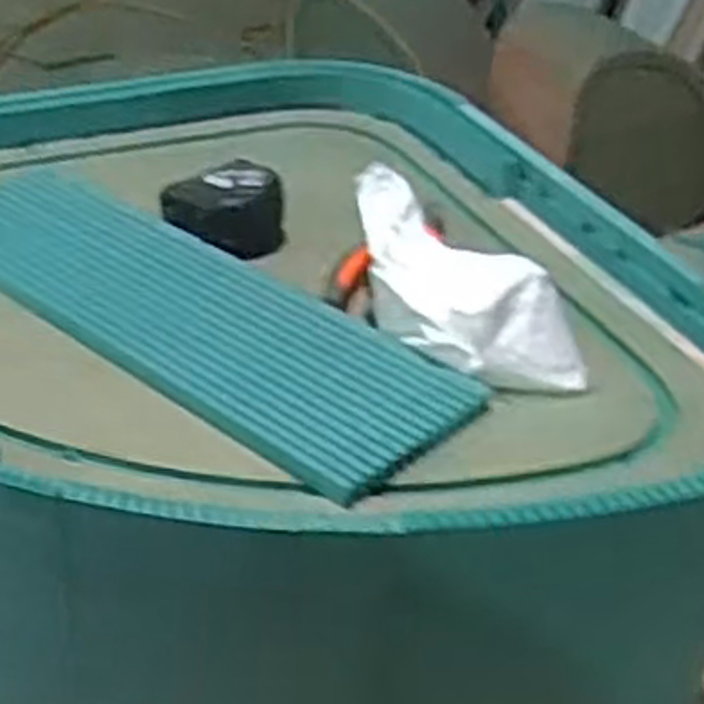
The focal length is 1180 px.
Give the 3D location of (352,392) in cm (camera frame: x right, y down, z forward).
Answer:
(0.0, 2.3, 65.5)

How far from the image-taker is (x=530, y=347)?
69.0cm

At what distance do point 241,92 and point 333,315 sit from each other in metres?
0.35

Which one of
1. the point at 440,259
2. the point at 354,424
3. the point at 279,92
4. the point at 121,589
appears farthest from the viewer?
the point at 279,92

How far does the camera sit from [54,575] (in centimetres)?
58.5

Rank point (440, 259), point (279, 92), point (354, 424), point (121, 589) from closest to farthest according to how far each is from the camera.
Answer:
point (121, 589) → point (354, 424) → point (440, 259) → point (279, 92)

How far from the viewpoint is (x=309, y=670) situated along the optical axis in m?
0.60

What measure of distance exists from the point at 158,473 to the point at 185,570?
0.07m

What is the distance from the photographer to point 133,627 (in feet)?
1.95

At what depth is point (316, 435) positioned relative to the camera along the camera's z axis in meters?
0.63

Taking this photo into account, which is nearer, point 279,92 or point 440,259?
point 440,259

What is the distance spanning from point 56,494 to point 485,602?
0.22 meters

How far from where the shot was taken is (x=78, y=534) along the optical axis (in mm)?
559

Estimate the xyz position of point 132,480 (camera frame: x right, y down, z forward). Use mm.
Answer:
(-113, 65, 595)

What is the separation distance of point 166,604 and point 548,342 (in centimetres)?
26.8

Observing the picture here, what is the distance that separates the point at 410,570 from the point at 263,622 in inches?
3.15

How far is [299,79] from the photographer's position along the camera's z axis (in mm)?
996

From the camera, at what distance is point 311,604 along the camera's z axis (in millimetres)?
573

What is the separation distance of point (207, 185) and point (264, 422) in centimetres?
22.7

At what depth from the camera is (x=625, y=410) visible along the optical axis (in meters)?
0.69

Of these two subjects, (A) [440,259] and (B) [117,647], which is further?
(A) [440,259]

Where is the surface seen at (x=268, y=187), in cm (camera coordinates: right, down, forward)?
(-5.7, -11.0, 80.5)

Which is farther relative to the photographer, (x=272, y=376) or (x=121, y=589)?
(x=272, y=376)
